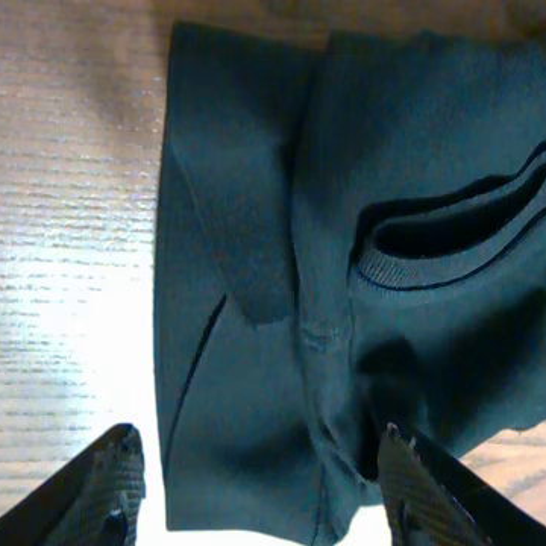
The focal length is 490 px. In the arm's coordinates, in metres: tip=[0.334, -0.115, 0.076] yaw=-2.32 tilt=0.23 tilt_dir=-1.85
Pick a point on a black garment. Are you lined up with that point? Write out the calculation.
Black garment: at (449, 252)
Going straight down, the gripper lands at: (213, 292)
Gap right in the image ≈ 0.080 m
Gap up in the image ≈ 0.013 m
Image right, in the arm's axes = (cos(yaw), sin(yaw)) = (cos(-2.32), sin(-2.32)) = (-0.681, -0.732)
Image up, in the arm's axes = (-sin(yaw), cos(yaw)) = (0.732, -0.681)
Move = gap right * image right + gap up * image up = 0.080 * (-0.681, -0.732) + 0.013 * (0.732, -0.681) = (-0.045, -0.067) m
Goal = tip + move = (0.334, -0.115) + (-0.045, -0.067) = (0.289, -0.182) m
Length of the move = sqrt((-0.045)^2 + (-0.067)^2) = 0.081 m
Lined up (within 0.02 m)? 0.081 >= 0.02, so no
